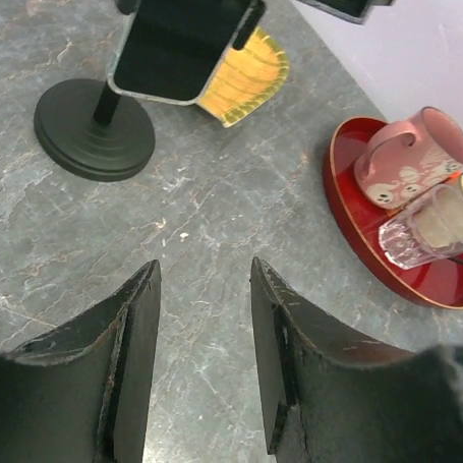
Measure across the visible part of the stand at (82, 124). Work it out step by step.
Physical size: about 10.9 cm
Opposite edges: (39, 101), (148, 161)
Size in pixels = sqrt((148 - 39)^2 + (161 - 101)^2) = 124 px
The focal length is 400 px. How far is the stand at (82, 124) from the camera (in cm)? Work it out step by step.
Distance from the camera = focal length * physical size / size in pixels = 400 * 10.9 / 124 = 35.2 cm
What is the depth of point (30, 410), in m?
0.048
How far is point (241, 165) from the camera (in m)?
0.459
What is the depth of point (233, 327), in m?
0.356
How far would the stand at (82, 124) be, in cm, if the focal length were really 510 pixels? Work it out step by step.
Distance from the camera = focal length * physical size / size in pixels = 510 * 10.9 / 124 = 44.8 cm
